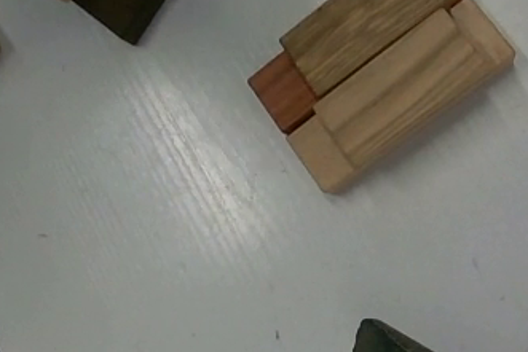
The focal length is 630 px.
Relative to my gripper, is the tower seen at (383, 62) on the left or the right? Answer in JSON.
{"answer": "right"}
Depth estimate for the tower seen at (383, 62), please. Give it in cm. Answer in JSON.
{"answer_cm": 23.9}
